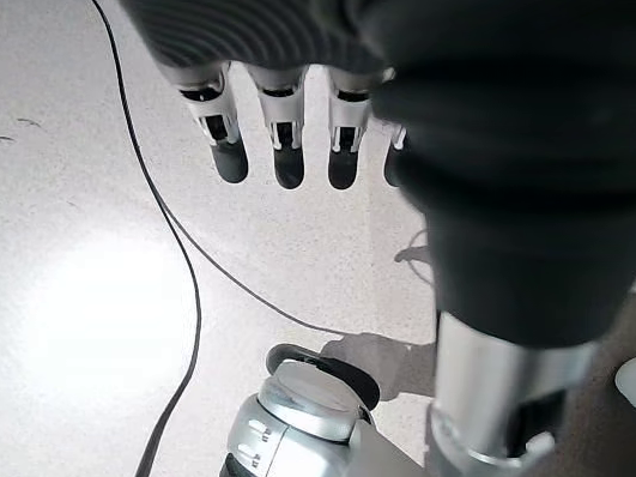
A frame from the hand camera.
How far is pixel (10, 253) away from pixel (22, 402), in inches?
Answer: 9.4 inches.
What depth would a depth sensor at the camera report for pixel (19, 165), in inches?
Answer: 24.8 inches.
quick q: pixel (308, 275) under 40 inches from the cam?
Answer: Yes.
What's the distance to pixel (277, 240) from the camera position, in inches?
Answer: 25.1 inches.
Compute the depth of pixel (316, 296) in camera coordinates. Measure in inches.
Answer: 24.4 inches.
